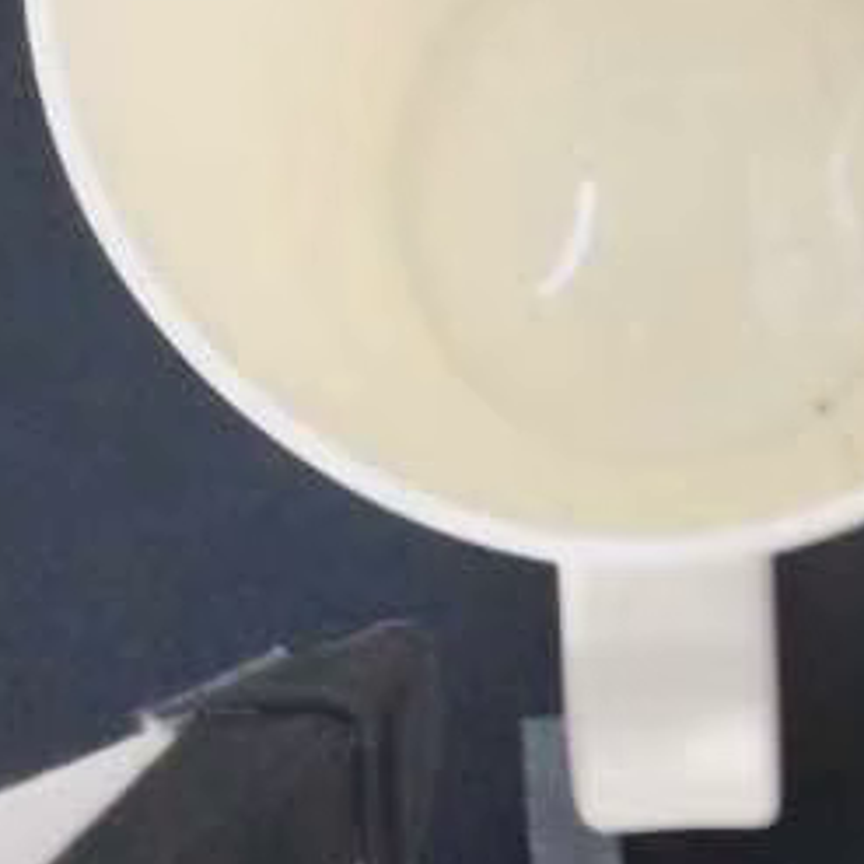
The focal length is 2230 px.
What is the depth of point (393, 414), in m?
0.177
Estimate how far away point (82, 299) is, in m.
0.231
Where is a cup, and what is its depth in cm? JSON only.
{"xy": [620, 208], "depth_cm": 22.7}
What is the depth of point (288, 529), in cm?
23.1
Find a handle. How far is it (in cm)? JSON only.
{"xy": [676, 711], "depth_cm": 16.2}
